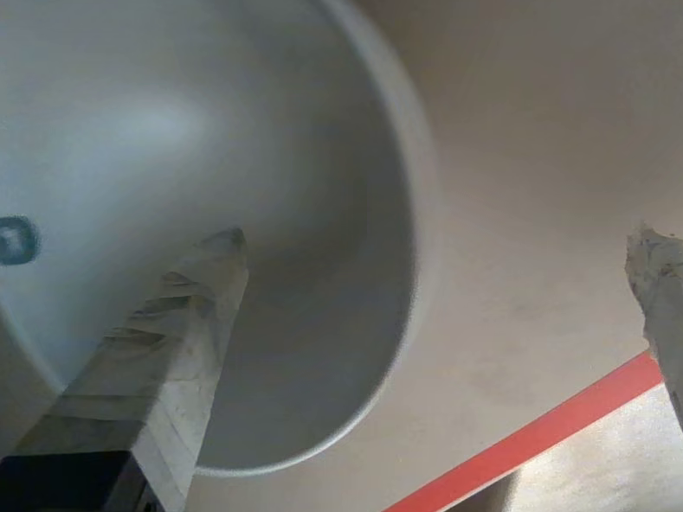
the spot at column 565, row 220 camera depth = 14.5 centimeters
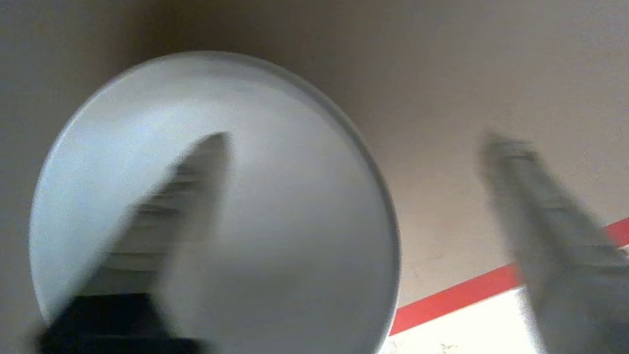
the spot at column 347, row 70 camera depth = 17.1 centimeters
